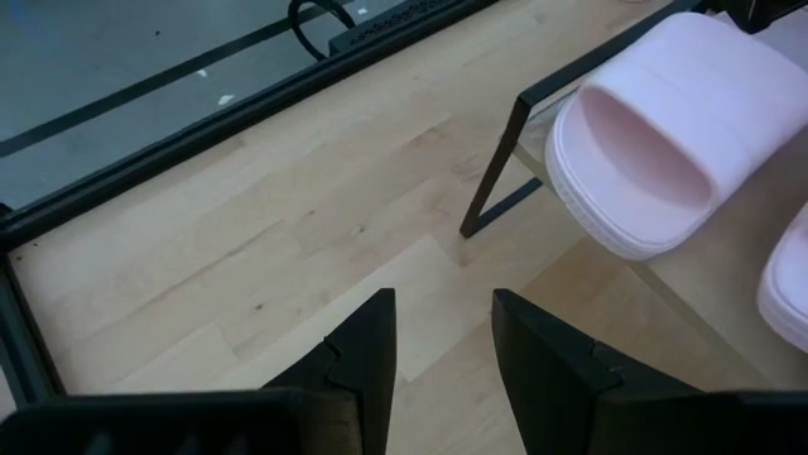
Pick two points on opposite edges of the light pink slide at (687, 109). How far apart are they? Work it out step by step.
Physical span ≈ 13.4 cm
Opposite edges: (576, 217), (759, 41)
Span in the image = √((759 - 576)² + (217 - 41)²) = 254 px
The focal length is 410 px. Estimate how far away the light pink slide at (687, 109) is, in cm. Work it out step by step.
Depth = focal length × physical span / span in the image = 410 × 13.4 / 254 = 21.6 cm
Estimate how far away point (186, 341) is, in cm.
32.9
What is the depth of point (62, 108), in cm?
145.5
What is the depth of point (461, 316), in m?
0.354
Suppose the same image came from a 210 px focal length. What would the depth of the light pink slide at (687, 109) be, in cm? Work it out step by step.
Depth = focal length × physical span / span in the image = 210 × 13.4 / 254 = 11.1 cm
